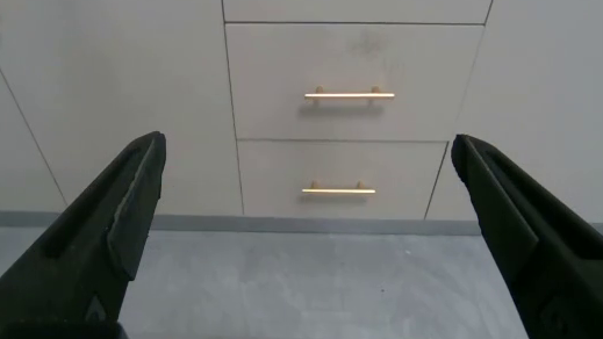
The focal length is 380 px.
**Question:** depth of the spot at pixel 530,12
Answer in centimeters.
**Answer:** 55.2

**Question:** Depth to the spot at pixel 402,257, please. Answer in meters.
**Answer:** 0.879

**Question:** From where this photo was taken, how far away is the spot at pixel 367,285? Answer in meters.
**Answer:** 0.825

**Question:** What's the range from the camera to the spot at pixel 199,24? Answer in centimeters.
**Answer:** 56.0

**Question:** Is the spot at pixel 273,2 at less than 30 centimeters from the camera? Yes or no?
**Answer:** No

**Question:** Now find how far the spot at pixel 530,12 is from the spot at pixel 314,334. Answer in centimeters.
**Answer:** 65.7

